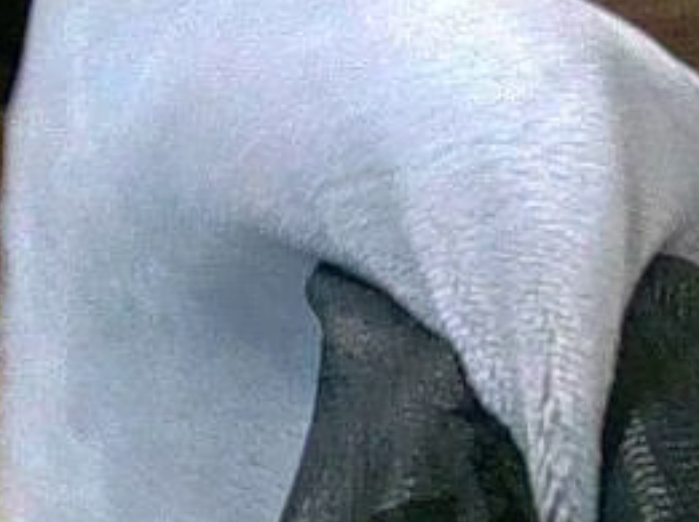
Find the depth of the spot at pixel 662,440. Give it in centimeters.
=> about 6.2 cm
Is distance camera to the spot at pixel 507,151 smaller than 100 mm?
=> yes
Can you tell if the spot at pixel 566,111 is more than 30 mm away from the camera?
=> yes
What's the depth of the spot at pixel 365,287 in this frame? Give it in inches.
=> about 3.1 in
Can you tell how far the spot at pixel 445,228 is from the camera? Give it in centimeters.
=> about 7.3 cm
